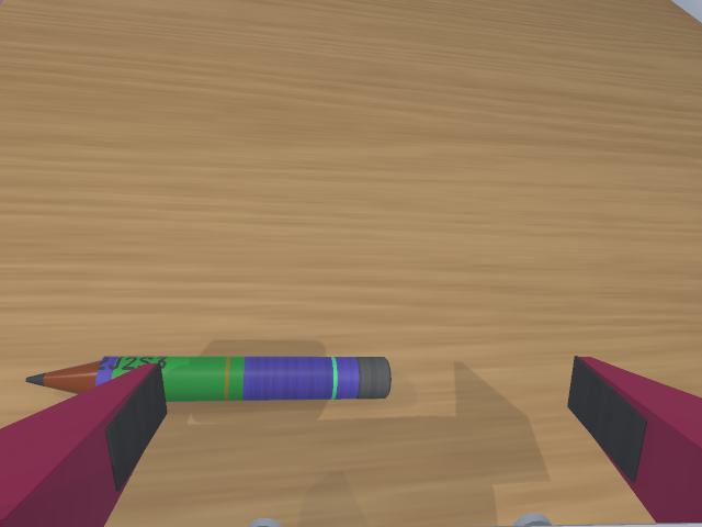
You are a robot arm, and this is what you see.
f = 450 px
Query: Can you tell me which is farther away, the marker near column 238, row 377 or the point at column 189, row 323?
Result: Farther: the point at column 189, row 323
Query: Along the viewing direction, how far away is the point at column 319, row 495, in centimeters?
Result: I'd say 15.7 centimeters.
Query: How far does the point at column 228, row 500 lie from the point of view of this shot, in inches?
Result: Estimated at 5.9 inches.
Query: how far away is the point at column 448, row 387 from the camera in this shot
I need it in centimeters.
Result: The depth is 19.4 centimeters.
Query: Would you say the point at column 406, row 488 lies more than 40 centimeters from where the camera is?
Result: No.
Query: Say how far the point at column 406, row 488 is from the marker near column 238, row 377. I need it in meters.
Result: Estimated: 0.074 meters.
